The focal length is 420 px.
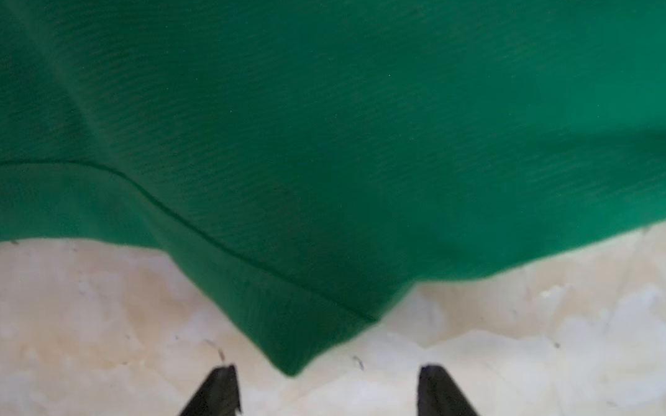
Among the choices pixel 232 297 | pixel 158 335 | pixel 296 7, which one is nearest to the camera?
pixel 296 7

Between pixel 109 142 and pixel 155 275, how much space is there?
4.2 cm

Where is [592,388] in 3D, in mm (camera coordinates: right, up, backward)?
(71, -45, -122)

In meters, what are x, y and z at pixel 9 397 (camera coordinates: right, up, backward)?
(-0.119, -0.064, -0.161)

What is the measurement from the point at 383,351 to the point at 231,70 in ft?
0.281

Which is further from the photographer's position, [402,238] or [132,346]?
[132,346]

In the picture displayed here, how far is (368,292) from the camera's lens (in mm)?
116

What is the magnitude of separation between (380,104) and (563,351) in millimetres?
80

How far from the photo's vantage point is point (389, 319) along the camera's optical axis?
0.407 ft

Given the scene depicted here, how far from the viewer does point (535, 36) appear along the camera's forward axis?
8.8 cm

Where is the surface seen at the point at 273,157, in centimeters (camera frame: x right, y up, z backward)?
(-1.5, 1.3, -10.8)

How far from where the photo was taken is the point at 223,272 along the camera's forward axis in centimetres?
11.6

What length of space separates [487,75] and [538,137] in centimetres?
1.9

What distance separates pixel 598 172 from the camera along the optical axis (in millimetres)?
97

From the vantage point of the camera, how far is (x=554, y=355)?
12.0 centimetres

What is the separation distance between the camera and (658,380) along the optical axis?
119mm

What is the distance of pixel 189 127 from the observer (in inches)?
4.14

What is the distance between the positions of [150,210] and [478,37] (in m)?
0.093

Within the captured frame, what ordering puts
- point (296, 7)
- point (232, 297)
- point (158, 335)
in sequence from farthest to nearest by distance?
point (158, 335), point (232, 297), point (296, 7)

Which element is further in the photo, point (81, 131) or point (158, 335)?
point (158, 335)

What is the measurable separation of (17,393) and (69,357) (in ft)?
0.101

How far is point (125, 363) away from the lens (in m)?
0.146
